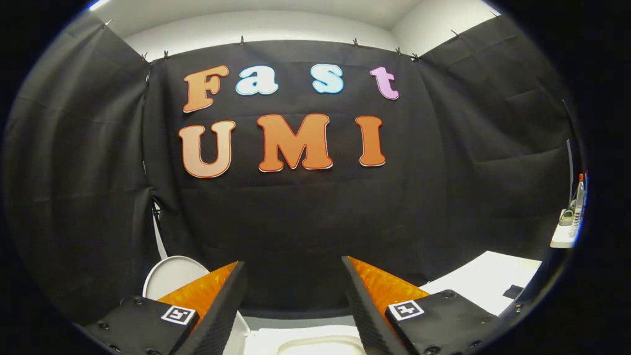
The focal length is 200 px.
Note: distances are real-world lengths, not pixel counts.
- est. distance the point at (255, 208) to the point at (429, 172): 1160 millimeters
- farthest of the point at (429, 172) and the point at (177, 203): The point at (429, 172)
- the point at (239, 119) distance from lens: 1077 millimeters
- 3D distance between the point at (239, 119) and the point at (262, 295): 1344 millimeters
